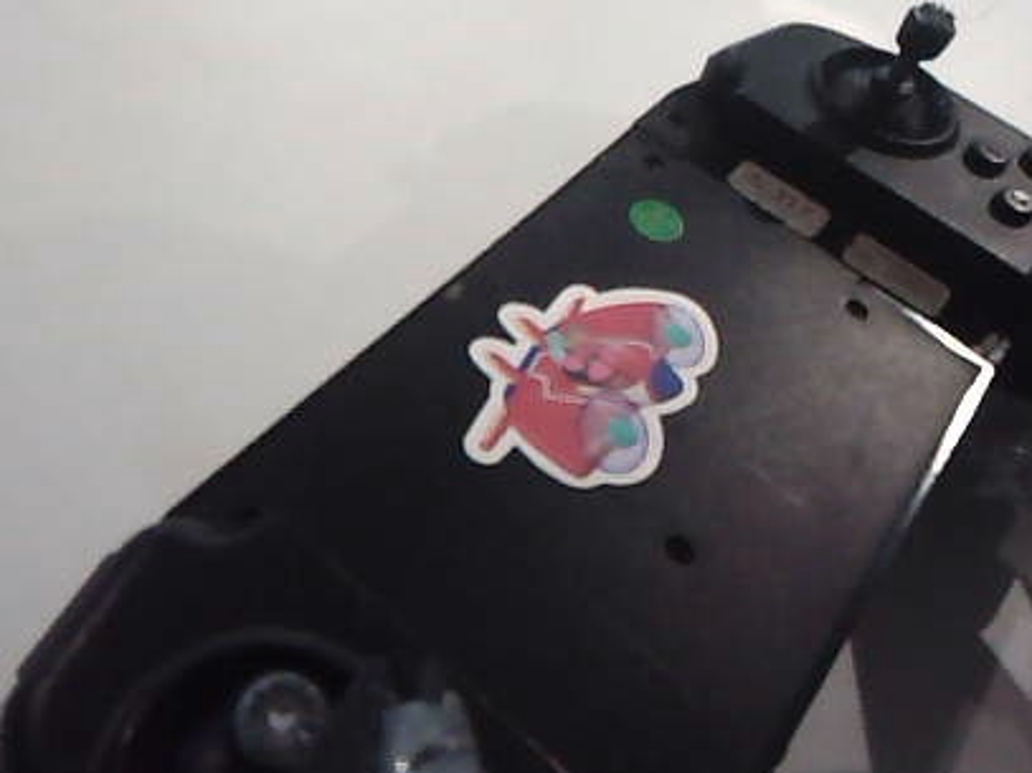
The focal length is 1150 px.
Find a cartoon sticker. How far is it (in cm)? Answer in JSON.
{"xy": [584, 376], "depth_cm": 18.1}
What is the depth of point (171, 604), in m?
0.133
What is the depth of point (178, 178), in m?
0.213
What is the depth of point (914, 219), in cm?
21.5
